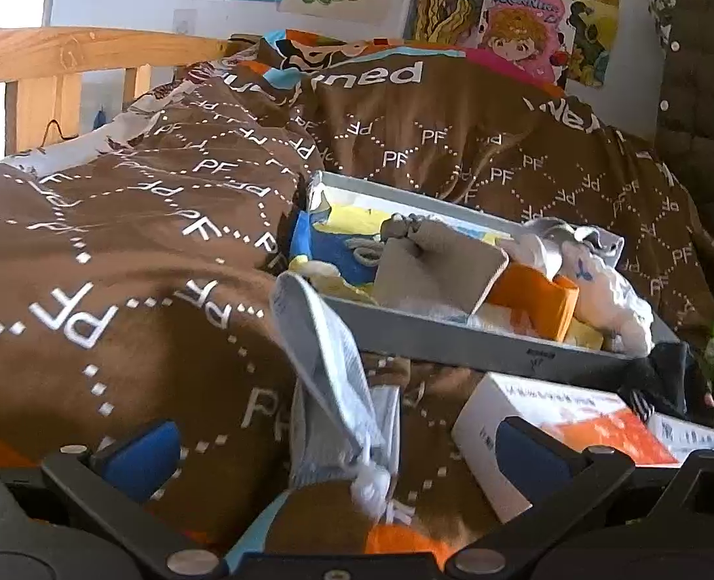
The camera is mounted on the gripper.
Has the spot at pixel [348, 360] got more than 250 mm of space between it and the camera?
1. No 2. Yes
1.
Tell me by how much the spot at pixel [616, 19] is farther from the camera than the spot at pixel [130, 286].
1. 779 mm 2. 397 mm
1.
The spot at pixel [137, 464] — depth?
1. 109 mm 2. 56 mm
1.
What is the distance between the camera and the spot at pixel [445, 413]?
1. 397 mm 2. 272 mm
2.
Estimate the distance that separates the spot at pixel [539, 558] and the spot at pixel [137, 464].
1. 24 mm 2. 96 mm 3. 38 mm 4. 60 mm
2.
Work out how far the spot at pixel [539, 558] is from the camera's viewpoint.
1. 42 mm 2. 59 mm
2.
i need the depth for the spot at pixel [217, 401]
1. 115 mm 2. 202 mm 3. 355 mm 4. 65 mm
2.
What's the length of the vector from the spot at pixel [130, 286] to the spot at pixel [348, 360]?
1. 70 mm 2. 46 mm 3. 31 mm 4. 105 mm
4.
